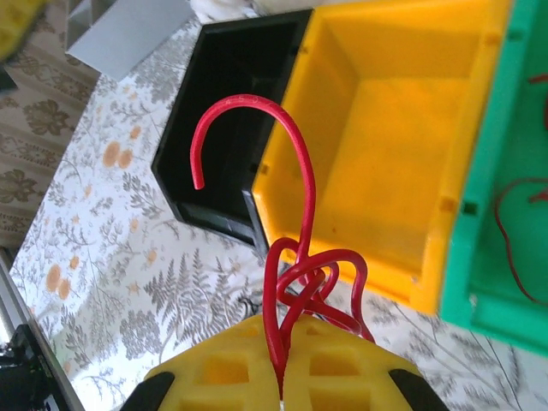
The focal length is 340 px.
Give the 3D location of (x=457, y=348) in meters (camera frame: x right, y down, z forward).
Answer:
(0.114, 0.090, 0.207)

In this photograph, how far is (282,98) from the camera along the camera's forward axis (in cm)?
22.8

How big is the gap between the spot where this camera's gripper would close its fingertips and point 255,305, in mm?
204

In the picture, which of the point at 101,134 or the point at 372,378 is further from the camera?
the point at 101,134

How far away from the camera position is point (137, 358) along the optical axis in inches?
13.98

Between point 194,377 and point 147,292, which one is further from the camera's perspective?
point 147,292

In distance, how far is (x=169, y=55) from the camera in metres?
0.47

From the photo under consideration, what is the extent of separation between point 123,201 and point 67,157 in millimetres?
208

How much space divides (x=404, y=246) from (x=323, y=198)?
7.5 cm

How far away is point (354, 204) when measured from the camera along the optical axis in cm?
26.3

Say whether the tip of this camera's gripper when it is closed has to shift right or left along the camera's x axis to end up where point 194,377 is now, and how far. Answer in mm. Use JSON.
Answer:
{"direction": "left", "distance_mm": 17}

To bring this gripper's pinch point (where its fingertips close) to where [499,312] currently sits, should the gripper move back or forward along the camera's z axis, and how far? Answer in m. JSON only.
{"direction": "forward", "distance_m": 0.072}

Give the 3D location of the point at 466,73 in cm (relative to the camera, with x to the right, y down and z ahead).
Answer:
(13.4, -9.3, 23.3)

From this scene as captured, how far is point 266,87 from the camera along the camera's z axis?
34.4cm

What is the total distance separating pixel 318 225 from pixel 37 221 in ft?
1.73

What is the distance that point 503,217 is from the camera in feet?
0.68

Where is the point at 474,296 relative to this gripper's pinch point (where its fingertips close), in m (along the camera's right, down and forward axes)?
(0.100, 0.011, 0.076)

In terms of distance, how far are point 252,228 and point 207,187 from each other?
97mm

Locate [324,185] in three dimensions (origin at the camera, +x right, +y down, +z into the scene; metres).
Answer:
(0.039, -0.016, 0.276)

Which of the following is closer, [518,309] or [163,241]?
[518,309]

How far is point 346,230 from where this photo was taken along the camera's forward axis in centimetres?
26.2

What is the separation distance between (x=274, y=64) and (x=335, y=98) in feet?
0.28

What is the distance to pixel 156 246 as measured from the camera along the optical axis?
38.2 centimetres

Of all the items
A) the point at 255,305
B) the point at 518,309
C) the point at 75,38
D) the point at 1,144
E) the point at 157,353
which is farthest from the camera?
the point at 1,144

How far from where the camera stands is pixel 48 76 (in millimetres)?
579

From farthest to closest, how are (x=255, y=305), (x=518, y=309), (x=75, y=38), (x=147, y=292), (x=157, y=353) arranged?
1. (x=75, y=38)
2. (x=147, y=292)
3. (x=157, y=353)
4. (x=255, y=305)
5. (x=518, y=309)

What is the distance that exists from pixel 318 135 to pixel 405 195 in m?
0.08
